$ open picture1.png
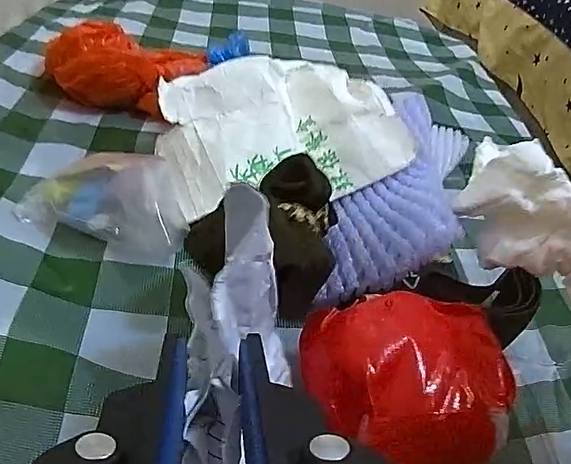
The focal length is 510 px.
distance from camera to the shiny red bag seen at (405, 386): 15.7 centimetres
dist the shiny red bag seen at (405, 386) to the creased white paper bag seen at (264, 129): 14.0 centimetres
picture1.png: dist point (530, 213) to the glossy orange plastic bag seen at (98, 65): 25.2 centimetres
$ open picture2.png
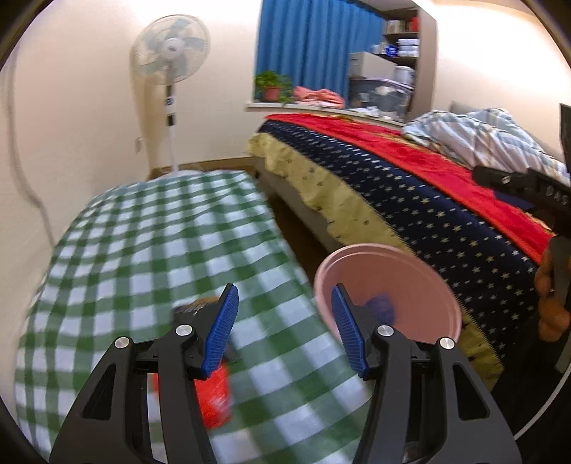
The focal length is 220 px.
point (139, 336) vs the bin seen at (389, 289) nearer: point (139, 336)
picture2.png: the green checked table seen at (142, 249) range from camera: 30.2 centimetres
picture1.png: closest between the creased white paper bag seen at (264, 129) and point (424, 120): the creased white paper bag seen at (264, 129)
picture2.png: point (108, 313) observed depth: 20.0 centimetres
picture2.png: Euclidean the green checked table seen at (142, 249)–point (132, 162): 94.0 centimetres
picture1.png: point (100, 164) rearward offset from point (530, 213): 5.3 centimetres
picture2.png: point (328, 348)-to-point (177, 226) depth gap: 16.2 centimetres
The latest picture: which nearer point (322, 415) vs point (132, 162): point (322, 415)
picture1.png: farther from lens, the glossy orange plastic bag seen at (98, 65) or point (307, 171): the glossy orange plastic bag seen at (98, 65)
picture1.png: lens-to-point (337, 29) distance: 52.1 centimetres
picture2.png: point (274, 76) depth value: 150.5 centimetres
